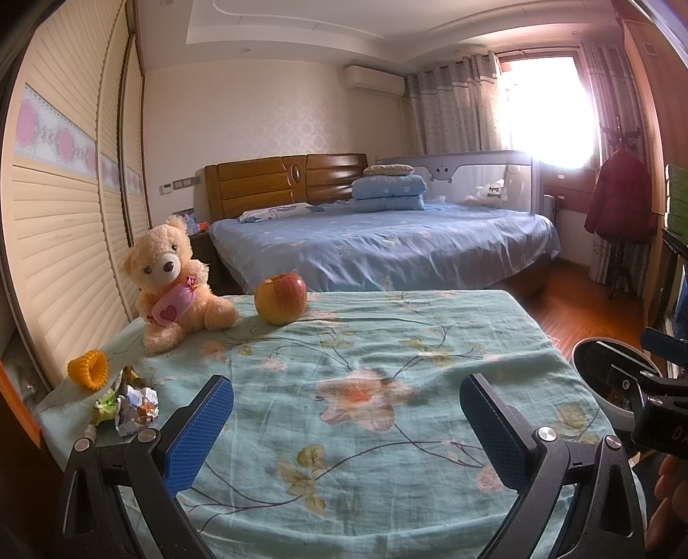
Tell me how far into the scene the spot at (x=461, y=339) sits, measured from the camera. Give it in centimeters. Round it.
36 cm
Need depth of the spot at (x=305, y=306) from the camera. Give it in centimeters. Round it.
47 cm
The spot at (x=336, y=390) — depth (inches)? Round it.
12 in
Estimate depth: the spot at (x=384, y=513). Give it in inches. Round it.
6 in
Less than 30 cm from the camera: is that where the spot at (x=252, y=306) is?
no
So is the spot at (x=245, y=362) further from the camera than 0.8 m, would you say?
no
